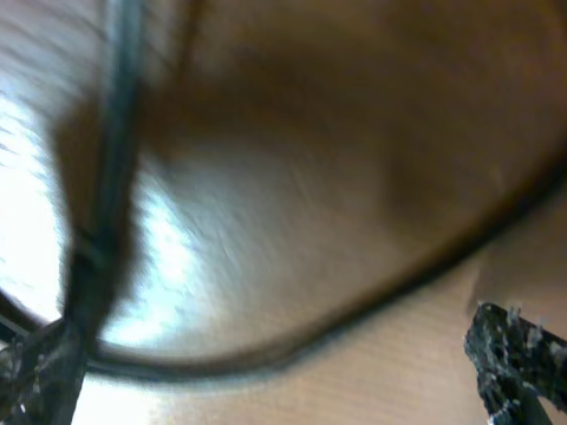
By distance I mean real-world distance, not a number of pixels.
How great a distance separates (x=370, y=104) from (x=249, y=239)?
0.04 meters

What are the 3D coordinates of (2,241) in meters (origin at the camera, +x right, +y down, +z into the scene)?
(-0.063, 0.007, 0.083)

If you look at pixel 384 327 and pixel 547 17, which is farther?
pixel 384 327

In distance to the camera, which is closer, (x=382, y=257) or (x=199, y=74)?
(x=199, y=74)

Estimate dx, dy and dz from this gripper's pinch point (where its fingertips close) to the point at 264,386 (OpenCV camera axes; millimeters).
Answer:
(-2, 18, 19)

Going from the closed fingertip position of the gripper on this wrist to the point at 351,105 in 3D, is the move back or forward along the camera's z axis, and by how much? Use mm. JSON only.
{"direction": "back", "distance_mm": 19}

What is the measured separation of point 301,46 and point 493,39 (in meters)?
0.04

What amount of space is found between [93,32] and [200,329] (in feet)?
0.24

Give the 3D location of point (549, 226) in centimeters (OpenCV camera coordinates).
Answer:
(6.5, 0.3, 9.5)

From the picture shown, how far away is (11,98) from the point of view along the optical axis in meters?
0.07

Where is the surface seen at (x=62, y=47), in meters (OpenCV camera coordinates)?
(-0.039, -0.029, 0.066)

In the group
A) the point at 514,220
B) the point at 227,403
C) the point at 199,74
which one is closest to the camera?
the point at 199,74

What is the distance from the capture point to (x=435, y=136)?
8.1 cm

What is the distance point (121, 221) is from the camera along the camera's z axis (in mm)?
83

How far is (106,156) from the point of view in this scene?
0.08 m

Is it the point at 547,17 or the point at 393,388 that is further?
the point at 393,388

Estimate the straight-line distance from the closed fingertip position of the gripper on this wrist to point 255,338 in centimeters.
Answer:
1.0

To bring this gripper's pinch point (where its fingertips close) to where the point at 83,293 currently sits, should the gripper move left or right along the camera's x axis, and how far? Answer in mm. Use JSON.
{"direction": "left", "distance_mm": 45}

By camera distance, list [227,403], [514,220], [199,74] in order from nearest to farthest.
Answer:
1. [199,74]
2. [514,220]
3. [227,403]

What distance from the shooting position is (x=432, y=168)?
84 millimetres

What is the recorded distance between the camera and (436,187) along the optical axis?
87mm

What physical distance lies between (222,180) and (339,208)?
27 millimetres

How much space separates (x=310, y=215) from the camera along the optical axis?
87 millimetres

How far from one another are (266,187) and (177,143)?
2.1 centimetres

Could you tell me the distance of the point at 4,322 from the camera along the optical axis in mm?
94

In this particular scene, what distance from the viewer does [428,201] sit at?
8.8cm

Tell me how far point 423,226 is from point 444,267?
0.01 m
